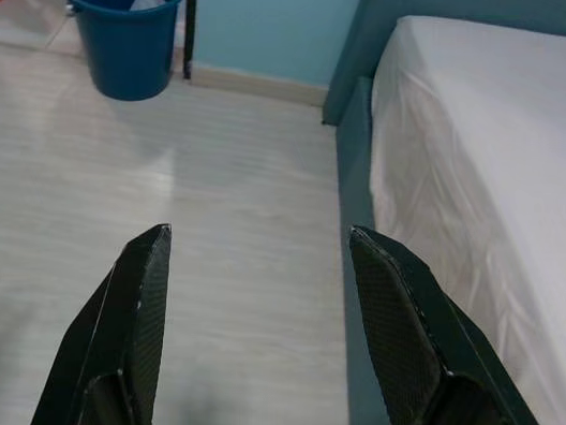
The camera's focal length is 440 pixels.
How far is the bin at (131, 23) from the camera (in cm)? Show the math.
Actual size ≈ 24.5 cm
Edges: (81, 38), (176, 10)
Size in the image = √((176 - 81)² + (38 - 10)²) = 99 px
Distance from the camera = focal length · actual size / size in the image = 440 · 24.5 / 99 = 108.9 cm
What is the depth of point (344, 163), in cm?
109.1
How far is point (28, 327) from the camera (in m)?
0.806
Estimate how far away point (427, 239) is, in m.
0.630
